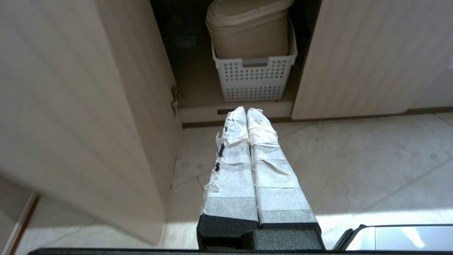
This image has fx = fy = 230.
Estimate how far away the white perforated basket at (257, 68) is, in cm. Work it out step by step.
Actual span ≈ 24.5 cm
Edge pixels: (219, 79), (295, 59)
Apparent span = √((295 − 219)² + (79 − 59)²) = 79 px
Distance from the camera = focal length × actual span / apparent span = 230 × 24.5 / 79 = 71.3 cm
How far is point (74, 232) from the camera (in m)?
0.695
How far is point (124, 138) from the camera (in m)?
0.452
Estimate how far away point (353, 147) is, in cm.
79.9
